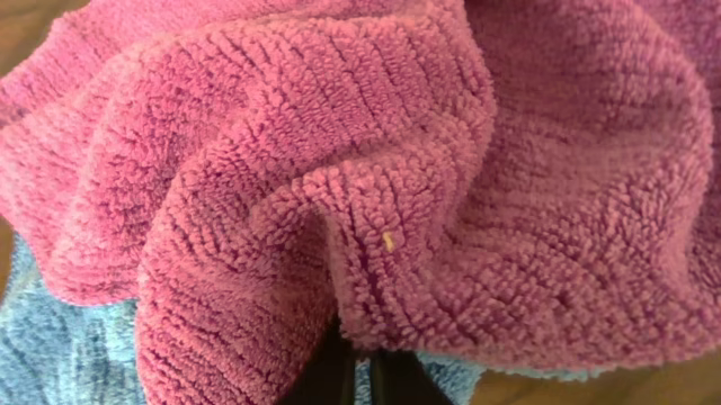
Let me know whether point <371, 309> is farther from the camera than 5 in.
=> No
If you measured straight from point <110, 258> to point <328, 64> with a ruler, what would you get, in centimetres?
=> 8.5 cm
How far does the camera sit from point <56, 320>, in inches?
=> 5.2 in
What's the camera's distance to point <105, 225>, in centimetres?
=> 10.2 cm
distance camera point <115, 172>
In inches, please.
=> 3.8 in
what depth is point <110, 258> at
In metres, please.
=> 0.107 m
